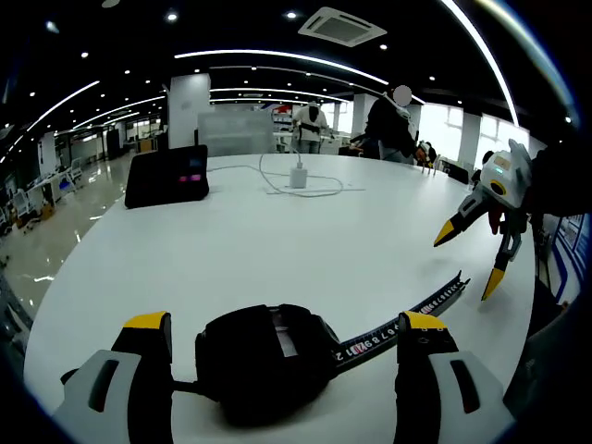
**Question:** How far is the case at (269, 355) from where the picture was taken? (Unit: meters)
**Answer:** Approximately 0.071 meters

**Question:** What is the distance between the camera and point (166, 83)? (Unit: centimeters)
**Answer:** Approximately 328.6 centimeters

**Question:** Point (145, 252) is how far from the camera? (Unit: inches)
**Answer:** Approximately 9.8 inches

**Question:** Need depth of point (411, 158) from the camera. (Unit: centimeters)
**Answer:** Approximately 145.2 centimeters

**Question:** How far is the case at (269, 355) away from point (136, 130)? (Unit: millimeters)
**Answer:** Approximately 6836 millimeters

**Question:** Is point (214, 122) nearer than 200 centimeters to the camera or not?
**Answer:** Yes

